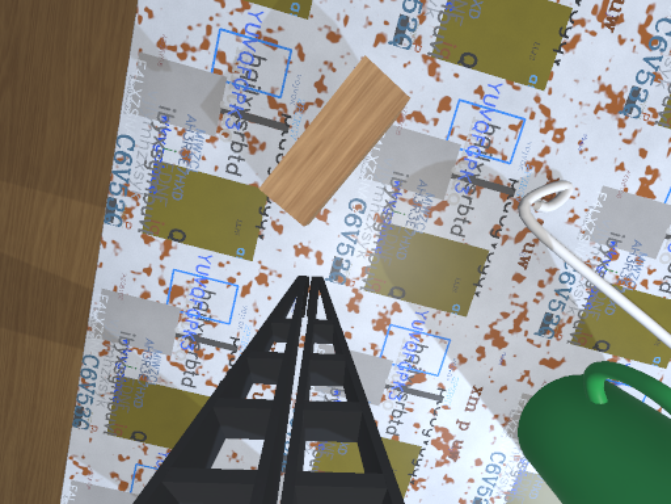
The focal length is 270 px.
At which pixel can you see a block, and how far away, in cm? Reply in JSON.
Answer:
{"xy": [336, 142], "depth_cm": 14.5}

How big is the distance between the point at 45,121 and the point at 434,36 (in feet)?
3.55

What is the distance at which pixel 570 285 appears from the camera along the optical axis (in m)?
0.19

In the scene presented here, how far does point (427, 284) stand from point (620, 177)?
14.6cm

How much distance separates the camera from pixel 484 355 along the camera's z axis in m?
0.20

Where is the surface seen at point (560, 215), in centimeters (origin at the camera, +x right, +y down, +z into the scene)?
(15.3, -2.5, 18.6)

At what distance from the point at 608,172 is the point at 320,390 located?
0.25 metres

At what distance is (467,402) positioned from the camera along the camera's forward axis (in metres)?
0.20

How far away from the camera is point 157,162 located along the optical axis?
0.18 m

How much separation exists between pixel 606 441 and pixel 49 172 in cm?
120.6

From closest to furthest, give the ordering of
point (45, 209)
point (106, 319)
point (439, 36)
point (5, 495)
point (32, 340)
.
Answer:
point (439, 36), point (106, 319), point (45, 209), point (32, 340), point (5, 495)

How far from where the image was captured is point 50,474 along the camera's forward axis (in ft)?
2.99

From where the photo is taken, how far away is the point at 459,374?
0.20 meters

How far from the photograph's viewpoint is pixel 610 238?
188 millimetres

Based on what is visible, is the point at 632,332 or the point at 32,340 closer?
the point at 632,332

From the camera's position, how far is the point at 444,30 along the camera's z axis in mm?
170

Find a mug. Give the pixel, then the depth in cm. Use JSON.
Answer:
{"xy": [600, 437], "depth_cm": 15.8}

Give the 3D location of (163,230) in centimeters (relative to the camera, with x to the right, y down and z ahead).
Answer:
(-11.7, -1.5, 18.5)

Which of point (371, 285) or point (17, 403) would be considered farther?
point (17, 403)
